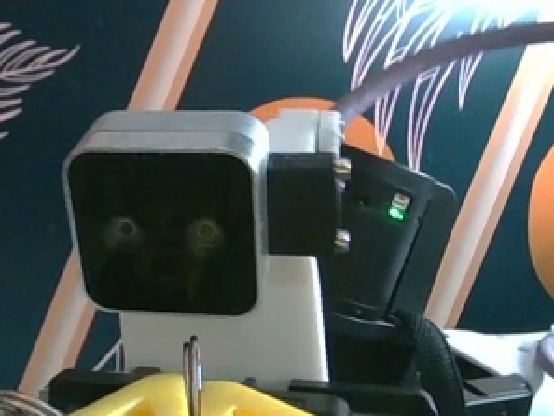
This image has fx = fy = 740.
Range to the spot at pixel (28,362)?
approx. 695 millimeters

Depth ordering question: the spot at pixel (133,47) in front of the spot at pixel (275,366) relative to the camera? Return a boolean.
false

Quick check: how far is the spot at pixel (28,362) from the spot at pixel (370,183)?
approx. 548 millimeters

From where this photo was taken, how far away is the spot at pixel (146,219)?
approx. 164 millimeters

